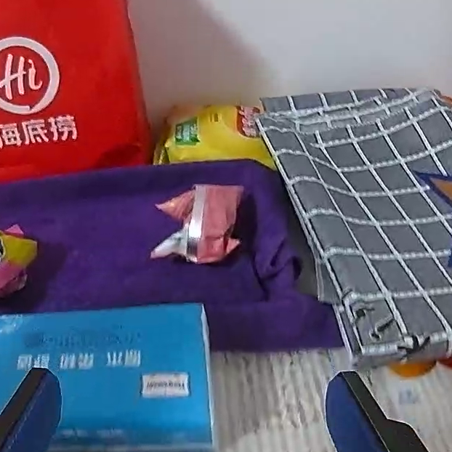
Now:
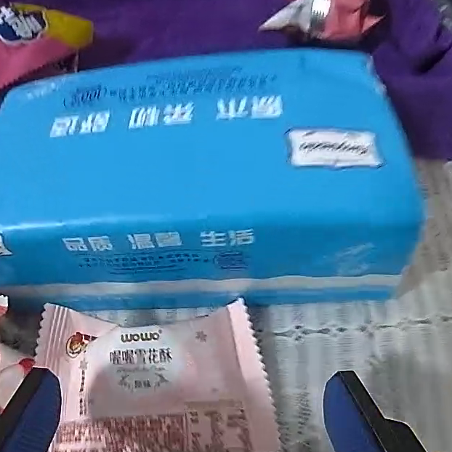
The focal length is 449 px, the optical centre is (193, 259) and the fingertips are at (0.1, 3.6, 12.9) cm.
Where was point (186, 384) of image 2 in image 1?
out of view
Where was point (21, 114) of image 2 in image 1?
out of view
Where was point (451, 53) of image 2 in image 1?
[280, 276]
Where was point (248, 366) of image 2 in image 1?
out of view
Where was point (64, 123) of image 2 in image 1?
[24, 359]
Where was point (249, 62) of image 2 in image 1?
[129, 317]
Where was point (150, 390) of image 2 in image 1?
out of view
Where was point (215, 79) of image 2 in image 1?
[107, 336]
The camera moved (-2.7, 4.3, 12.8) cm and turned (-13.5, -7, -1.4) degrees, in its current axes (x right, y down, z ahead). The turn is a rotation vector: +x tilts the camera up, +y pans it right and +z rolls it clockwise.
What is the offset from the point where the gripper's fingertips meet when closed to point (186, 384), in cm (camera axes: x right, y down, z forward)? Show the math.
Same point in image 1: out of view, so can't triangulate
Estimated depth ≈ 13.6 cm
Right of the camera = (x - centre x) * depth / focal length = (186 - 193) * 13.6 / 449 = -0.2 cm
Down from the camera = (y - centre y) * depth / focal length = (384 - 259) * 13.6 / 449 = 3.8 cm
From the fingertips = (right, down, depth) - fingertips = (-0.2, 3.8, 13.6) - (0.1, 3.6, 12.9) = (-0.3, 0.2, 0.7) cm
Between the fingers? maybe
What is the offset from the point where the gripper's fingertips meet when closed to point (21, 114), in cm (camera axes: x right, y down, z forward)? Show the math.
Same point in image 1: out of view, so can't triangulate
Estimated depth ≈ 15.7 cm
Right of the camera ≈ -6.6 cm
Down from the camera ≈ -5.6 cm
From the fingertips = (right, down, depth) - fingertips = (-6.6, -5.6, 15.7) - (0.1, 3.6, 12.9) = (-6.7, -9.2, 2.8) cm
Between the fingers? no
